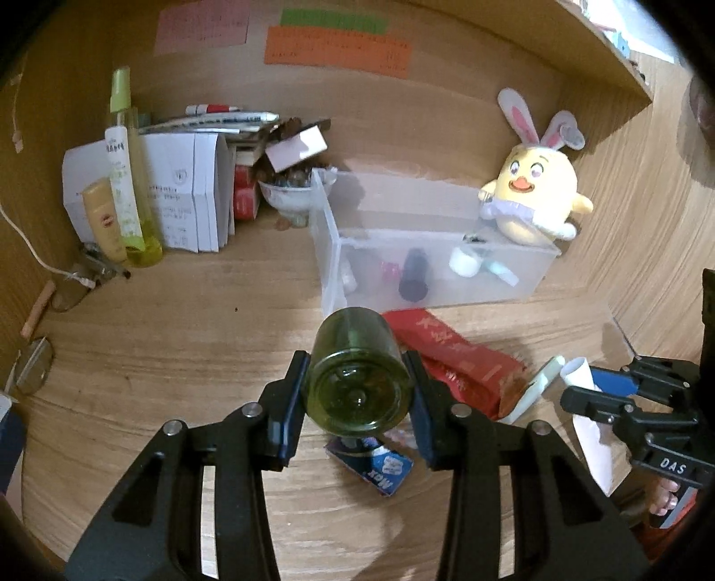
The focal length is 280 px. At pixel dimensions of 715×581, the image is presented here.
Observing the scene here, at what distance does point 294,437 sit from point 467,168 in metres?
0.494

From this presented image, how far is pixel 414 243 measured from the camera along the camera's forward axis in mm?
193

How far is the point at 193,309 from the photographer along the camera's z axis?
211 mm

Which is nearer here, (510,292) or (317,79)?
(510,292)

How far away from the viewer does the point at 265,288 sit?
246 millimetres

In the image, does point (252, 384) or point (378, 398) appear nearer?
point (378, 398)

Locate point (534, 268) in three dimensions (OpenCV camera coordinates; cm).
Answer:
(19.3, -2.2, 25.4)

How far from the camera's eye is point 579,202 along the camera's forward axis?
296 mm

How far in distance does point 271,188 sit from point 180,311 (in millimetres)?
180

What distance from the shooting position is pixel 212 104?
285mm

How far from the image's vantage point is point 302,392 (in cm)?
9.2

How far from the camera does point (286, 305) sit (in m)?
0.234

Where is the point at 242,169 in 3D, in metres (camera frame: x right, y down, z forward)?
(-0.131, -0.137, 0.273)

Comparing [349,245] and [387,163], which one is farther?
[387,163]

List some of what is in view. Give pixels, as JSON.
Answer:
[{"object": "dark green glass bottle", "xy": [358, 385]}]

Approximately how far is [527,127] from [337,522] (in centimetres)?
55.7

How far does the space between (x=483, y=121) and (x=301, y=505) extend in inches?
21.39

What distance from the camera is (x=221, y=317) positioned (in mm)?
210
